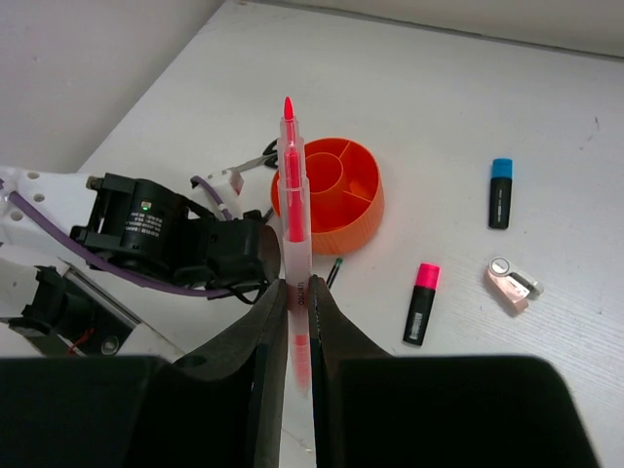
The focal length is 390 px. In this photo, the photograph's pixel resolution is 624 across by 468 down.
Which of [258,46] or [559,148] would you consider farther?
[258,46]

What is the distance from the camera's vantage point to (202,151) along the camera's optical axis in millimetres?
723

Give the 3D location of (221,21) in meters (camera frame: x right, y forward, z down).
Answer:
(-0.216, 0.894, -0.503)

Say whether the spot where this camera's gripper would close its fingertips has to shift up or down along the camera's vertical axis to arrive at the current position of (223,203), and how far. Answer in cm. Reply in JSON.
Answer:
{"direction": "up", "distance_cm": 5.9}

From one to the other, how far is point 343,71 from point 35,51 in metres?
0.562

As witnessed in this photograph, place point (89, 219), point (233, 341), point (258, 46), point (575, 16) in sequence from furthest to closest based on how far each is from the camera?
1. point (258, 46)
2. point (575, 16)
3. point (89, 219)
4. point (233, 341)

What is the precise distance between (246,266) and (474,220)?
338mm

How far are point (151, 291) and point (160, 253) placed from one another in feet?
1.121

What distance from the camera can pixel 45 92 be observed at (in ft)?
2.379

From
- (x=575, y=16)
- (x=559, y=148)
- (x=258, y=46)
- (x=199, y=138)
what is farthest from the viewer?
(x=258, y=46)

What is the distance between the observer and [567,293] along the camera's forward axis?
0.456 m

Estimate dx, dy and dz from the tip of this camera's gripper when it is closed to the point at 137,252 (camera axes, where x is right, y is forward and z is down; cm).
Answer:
(-13.2, 15.0, -0.7)

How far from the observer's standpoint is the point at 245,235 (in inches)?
13.37

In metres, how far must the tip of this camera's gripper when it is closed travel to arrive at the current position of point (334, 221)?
0.386

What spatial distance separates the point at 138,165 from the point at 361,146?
0.475 meters

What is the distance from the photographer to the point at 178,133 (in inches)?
30.03

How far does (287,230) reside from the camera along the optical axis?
131 millimetres

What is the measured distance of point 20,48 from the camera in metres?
0.672

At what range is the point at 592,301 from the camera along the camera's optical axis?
446mm

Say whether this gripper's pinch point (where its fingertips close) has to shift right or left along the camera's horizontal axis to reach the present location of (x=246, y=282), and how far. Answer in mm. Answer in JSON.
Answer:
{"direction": "left", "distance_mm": 59}

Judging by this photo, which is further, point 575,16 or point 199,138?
point 199,138

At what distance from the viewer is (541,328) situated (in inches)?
17.64

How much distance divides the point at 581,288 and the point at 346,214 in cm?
29.8

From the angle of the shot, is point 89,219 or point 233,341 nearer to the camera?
point 233,341

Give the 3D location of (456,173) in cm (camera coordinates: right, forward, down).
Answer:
(21.0, 56.5, -9.3)

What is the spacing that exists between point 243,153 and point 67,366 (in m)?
0.687

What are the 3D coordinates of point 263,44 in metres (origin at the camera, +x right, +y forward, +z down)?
(-0.107, 0.815, -0.409)
